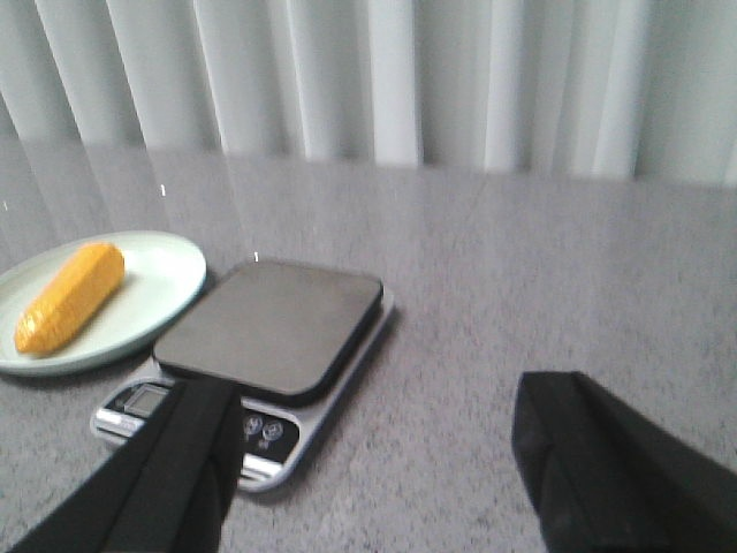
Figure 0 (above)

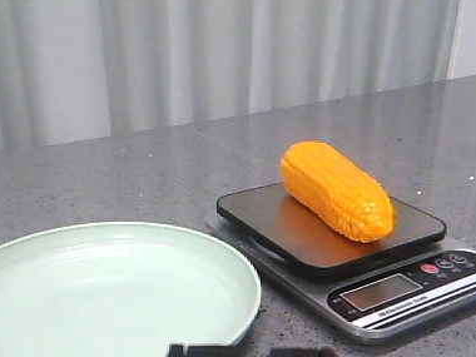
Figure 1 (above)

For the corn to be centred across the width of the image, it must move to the left.
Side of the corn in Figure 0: left.
